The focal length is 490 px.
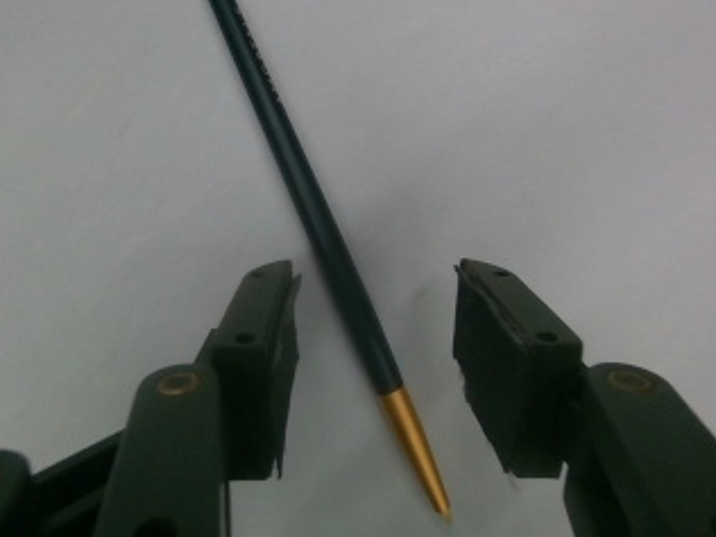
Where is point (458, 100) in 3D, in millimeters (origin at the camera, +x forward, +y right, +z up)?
(123, 25, 41)

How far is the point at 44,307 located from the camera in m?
0.107

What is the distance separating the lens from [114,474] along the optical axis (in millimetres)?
50

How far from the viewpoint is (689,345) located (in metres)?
0.144

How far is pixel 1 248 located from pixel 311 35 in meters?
0.085

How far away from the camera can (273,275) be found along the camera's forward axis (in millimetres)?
92

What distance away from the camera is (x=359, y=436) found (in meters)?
0.125

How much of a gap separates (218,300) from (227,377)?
0.161ft

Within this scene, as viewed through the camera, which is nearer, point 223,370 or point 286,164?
point 223,370

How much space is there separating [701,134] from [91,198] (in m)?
0.157

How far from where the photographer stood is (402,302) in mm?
125

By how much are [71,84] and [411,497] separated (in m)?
0.129

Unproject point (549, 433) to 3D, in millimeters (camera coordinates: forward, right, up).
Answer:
(76, 29, -25)

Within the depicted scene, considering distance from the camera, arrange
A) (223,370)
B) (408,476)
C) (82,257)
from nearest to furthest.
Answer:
(223,370), (82,257), (408,476)

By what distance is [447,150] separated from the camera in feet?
0.406

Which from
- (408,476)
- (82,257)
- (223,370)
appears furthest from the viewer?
(408,476)

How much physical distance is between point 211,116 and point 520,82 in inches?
3.02

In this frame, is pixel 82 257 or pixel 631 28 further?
pixel 631 28

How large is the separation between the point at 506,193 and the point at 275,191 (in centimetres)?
5.9

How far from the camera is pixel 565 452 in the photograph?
0.075 meters

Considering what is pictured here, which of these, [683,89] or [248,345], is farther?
[683,89]

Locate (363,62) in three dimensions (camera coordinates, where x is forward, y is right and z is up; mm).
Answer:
(117, 1, 49)

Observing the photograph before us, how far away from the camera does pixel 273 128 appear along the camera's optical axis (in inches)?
4.42
